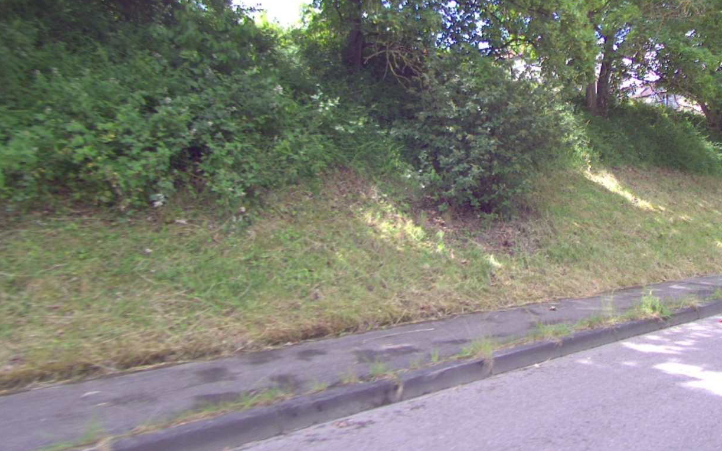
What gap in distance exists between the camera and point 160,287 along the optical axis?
20.2 ft

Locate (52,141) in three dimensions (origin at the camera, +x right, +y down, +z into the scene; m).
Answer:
(-3.41, -0.90, 6.85)

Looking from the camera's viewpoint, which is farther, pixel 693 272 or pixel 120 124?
pixel 693 272

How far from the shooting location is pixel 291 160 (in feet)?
30.9

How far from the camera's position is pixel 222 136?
8301 mm

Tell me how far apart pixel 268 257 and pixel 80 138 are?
7.95ft

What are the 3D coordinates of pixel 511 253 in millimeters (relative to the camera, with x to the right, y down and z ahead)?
(2470, 444, 9427)

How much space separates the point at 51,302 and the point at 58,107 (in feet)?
9.39

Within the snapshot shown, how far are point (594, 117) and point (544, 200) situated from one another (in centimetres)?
725

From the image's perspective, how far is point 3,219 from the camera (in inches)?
256

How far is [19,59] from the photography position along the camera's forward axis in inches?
306

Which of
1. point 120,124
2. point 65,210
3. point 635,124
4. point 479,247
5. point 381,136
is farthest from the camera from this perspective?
point 635,124

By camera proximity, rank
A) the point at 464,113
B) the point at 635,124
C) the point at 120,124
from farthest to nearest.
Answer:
1. the point at 635,124
2. the point at 464,113
3. the point at 120,124

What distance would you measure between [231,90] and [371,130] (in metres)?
3.31

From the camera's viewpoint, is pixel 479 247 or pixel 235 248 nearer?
pixel 235 248

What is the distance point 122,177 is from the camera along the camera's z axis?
7142 mm

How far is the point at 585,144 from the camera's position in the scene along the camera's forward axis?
16.3 metres

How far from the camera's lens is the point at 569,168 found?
14.8 m

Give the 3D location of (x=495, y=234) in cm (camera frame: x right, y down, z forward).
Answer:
(234, 16, 1001)

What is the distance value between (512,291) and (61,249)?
5.33 meters

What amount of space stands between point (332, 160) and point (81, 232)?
4.56 meters

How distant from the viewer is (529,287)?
26.6 ft

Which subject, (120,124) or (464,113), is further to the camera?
(464,113)
